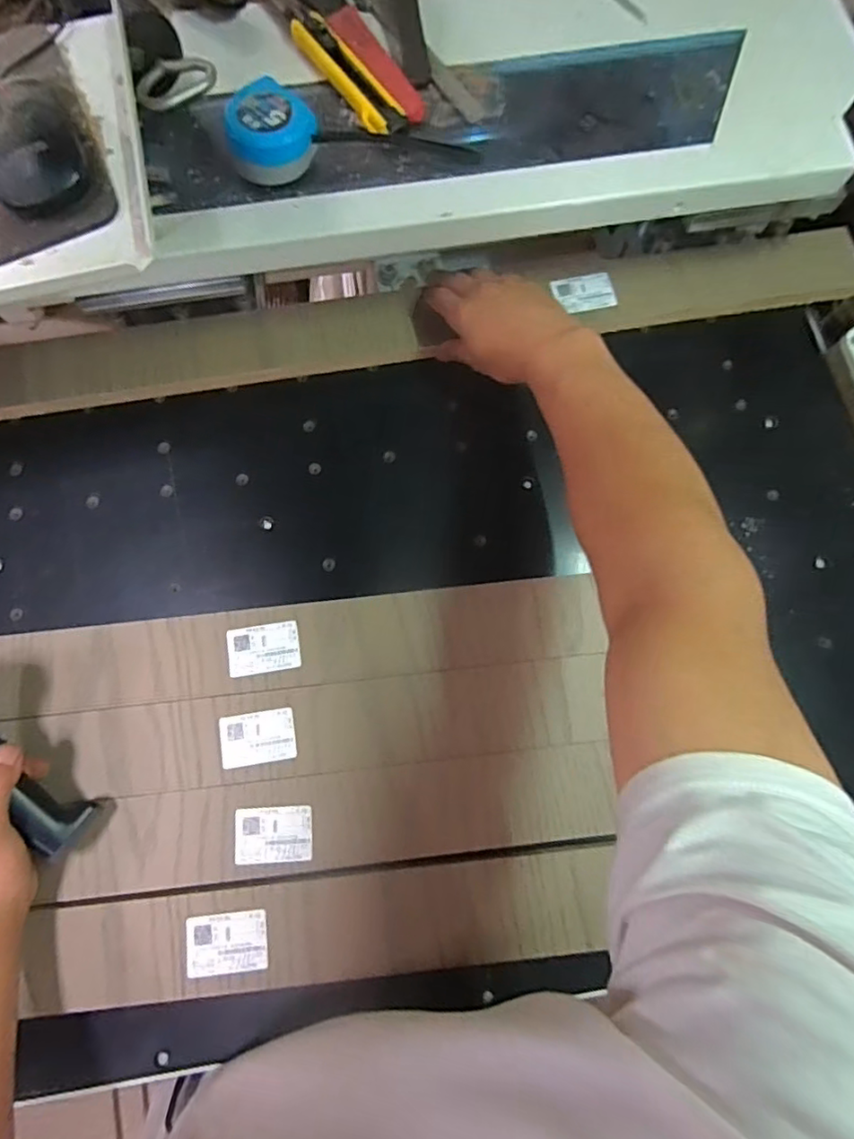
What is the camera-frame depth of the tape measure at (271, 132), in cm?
45.3
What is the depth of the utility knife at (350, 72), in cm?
47.8
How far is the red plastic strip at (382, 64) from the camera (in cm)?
48.4
